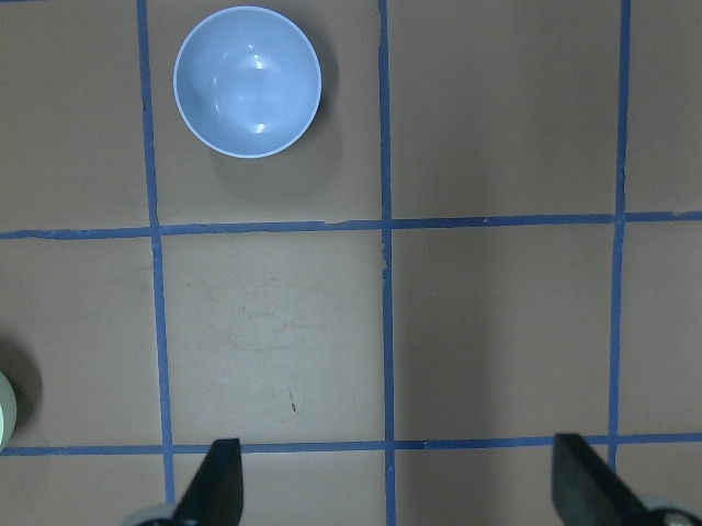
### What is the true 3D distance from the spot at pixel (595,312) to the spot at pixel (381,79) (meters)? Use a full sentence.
Taking depth into account, the spot at pixel (595,312) and the spot at pixel (381,79) are 0.33 m apart.

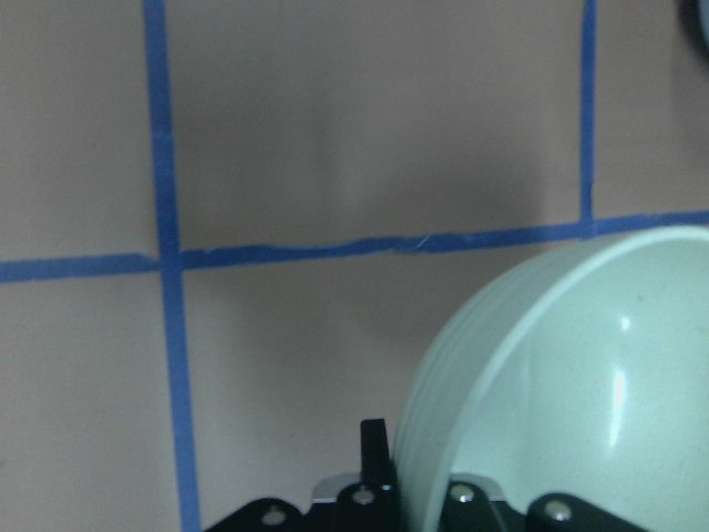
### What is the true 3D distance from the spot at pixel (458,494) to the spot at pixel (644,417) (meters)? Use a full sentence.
Taking depth into account, the spot at pixel (458,494) and the spot at pixel (644,417) are 0.10 m apart.

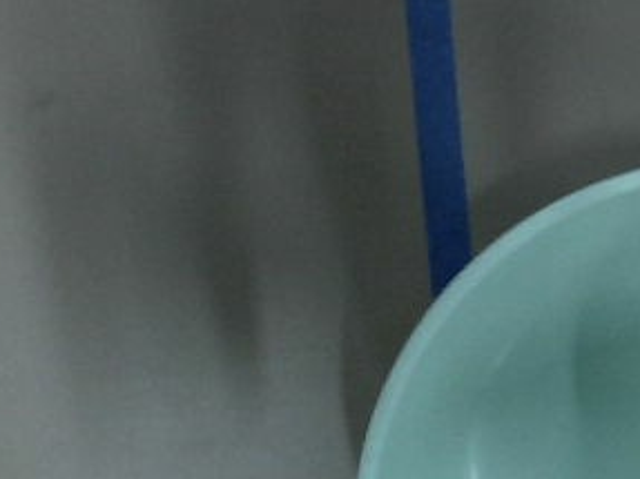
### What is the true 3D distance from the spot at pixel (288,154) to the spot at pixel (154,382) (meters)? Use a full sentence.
Taking depth into account, the spot at pixel (288,154) and the spot at pixel (154,382) are 0.06 m apart.

